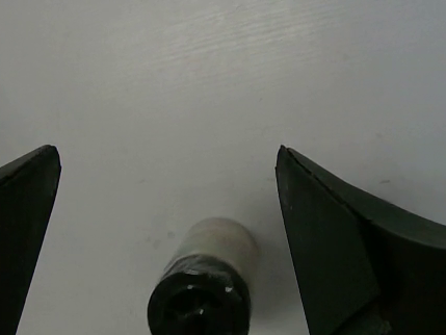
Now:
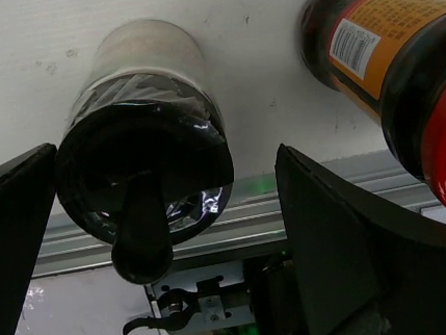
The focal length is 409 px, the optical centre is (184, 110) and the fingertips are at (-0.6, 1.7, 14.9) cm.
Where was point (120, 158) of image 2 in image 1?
[183, 303]
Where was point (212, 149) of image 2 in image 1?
[235, 305]
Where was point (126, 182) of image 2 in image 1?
[185, 319]
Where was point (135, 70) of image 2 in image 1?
[201, 252]
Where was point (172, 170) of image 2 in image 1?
[211, 315]
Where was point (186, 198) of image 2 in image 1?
out of view
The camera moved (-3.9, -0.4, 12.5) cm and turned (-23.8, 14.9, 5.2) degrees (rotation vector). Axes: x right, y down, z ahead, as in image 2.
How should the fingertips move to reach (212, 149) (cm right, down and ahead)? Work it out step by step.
Same point in image 1: (235, 305)
Lens distortion: small
With the camera's turn undone = (235, 305) rotated by (23.8, -14.9, -5.2) degrees = (135, 121)
Disparity in x = 135 - 212 = -77 px
Pixels from centre = 135 - 184 = -49 px
Depth = (focal length * move right - pixels from centre * move ahead) / disparity = (409 * (-3.9) - (-49) * 12.5) / (-77) = (-1595.1 - (-612.5)) / (-77) = -982.6 / (-77) = 12.8 cm
Right of the camera = (x - centre x) * depth / focal length = (212 - 184) * 12.8 / 409 = 0.9 cm
Down from the camera = (y - centre y) * depth / focal length = (149 - 110) * 12.8 / 409 = 1.2 cm
From the fingertips = (right, down, depth) - fingertips = (0.9, 1.2, 12.8) - (-0.6, 1.7, 14.9) = (1.5, -0.5, -2.1) cm
Between the fingers? no
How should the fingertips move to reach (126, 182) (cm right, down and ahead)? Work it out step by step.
Same point in image 1: (185, 319)
Lens distortion: too large to triangulate
Depth by eye: about 13.4 cm
Right of the camera = (x - centre x) * depth / focal length = (126 - 184) * 13.4 / 409 = -1.9 cm
Down from the camera = (y - centre y) * depth / focal length = (182 - 110) * 13.4 / 409 = 2.4 cm
From the fingertips = (right, down, depth) - fingertips = (-1.9, 2.4, 13.4) - (-0.6, 1.7, 14.9) = (-1.3, 0.7, -1.5) cm
Between the fingers? yes
